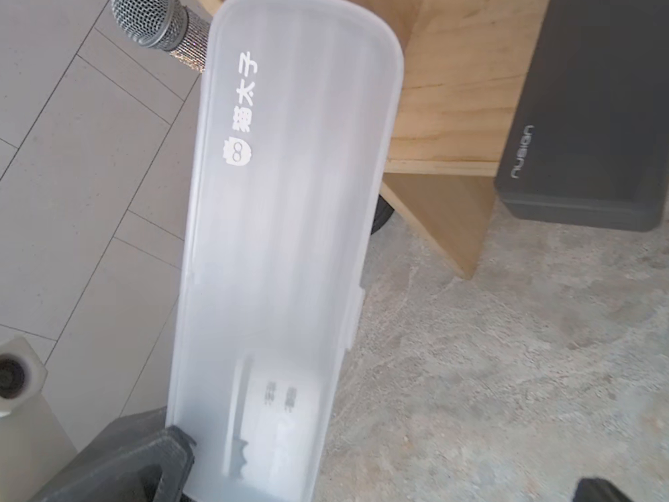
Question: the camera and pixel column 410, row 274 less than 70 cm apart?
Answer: yes

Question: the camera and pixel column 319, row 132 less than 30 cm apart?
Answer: yes

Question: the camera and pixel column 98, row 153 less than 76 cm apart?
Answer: yes

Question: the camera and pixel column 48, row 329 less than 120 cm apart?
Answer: yes

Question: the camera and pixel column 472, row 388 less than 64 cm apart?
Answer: yes

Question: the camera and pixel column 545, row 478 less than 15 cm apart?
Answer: no

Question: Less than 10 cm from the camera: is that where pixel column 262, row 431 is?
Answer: no

